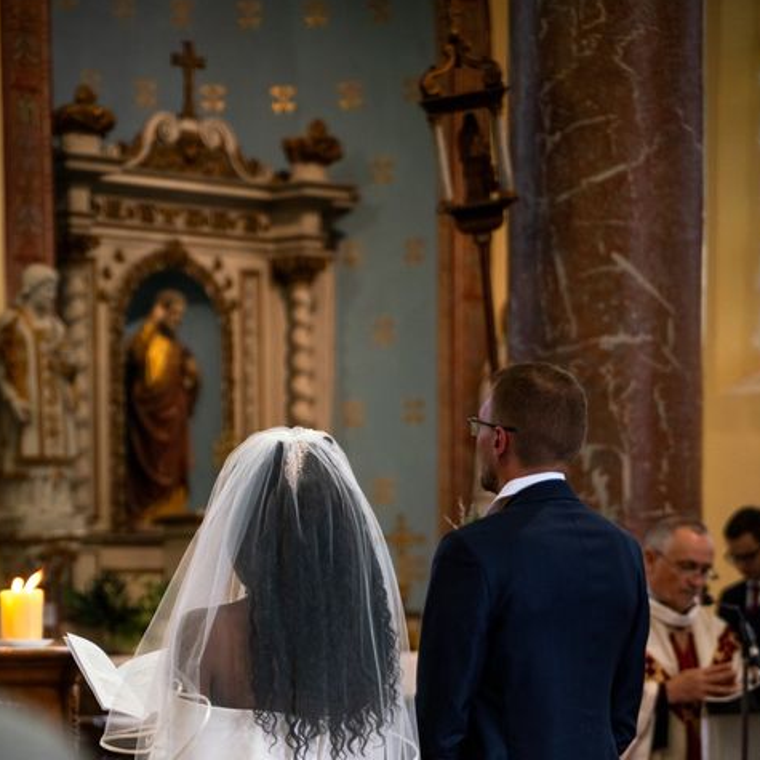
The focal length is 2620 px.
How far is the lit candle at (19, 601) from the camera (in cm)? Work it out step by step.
Endpoints: (20, 577), (23, 641)
Physical span ~ 16.7 cm
Apparent span = sqrt((23 - 20)**2 + (641 - 577)**2) = 64 px
Depth = focal length * physical span / apparent span = 2620 * 16.7 / 64 = 683.7 cm
